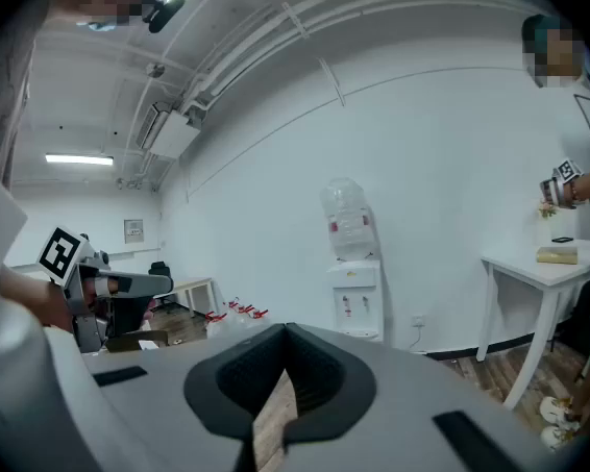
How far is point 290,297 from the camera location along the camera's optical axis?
1385 mm

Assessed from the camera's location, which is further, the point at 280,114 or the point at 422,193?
the point at 280,114

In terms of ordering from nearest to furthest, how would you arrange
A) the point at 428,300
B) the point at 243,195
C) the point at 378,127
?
the point at 428,300 < the point at 378,127 < the point at 243,195

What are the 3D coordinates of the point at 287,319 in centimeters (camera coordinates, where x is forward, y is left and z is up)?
(140.8, 7.1, -80.8)

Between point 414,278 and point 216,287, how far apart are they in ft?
7.366

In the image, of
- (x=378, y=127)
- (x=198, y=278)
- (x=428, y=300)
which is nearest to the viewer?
(x=428, y=300)

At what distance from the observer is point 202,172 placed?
211.4 cm

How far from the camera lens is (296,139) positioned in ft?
4.343

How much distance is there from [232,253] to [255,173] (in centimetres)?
94.8

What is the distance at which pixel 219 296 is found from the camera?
1968mm

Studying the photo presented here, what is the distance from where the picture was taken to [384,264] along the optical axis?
100.1 cm

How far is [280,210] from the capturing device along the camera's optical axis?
55.80 inches

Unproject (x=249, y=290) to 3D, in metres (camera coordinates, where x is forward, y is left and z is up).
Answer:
(1.652, 0.504, -0.604)

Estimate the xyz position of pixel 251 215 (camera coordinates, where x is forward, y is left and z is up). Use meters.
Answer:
(1.603, 0.450, 0.220)

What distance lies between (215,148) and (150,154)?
5.392 feet

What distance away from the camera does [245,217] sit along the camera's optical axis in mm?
1647

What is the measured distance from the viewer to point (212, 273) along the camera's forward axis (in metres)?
2.034

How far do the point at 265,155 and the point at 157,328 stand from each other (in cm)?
307.4

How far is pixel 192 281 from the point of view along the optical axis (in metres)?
1.815

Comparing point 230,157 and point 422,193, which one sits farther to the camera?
point 230,157

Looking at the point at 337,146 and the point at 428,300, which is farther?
the point at 337,146

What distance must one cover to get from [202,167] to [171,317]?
2.739m

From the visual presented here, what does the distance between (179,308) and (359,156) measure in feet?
12.783
